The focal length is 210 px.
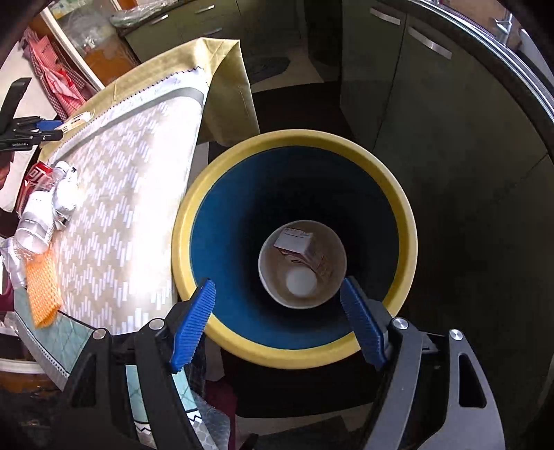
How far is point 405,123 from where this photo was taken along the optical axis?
0.448 metres

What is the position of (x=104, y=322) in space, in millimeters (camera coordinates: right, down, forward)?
(-161, 89, 137)

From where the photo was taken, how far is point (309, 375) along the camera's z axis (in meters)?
0.654

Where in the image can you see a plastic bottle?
(38, 215)

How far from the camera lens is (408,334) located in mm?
62

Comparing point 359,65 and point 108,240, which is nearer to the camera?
point 108,240

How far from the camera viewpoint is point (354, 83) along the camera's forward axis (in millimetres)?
676

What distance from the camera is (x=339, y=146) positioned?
0.683ft

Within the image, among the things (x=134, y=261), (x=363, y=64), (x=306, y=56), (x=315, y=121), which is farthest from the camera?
(x=306, y=56)

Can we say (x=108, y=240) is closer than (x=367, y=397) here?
Yes

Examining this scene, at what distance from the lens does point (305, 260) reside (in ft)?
0.946

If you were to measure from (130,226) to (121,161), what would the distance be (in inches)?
3.85

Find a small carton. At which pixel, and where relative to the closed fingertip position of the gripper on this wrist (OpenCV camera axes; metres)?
(294, 242), offset (0.026, -0.016, 0.170)

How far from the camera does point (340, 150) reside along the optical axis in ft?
0.693

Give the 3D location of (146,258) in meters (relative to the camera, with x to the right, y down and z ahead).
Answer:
(-0.108, 0.025, 0.154)

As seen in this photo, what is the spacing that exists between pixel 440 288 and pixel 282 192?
494 mm

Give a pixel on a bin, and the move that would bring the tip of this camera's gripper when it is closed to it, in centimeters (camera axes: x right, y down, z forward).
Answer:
(294, 137), offset (2.0, -13.7, 9.2)

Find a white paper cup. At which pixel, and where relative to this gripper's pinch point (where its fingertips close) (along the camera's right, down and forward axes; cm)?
(332, 273), offset (7.9, 2.7, 15.7)

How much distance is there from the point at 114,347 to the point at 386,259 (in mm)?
223

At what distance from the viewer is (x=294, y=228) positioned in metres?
0.315

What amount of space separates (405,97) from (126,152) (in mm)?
609
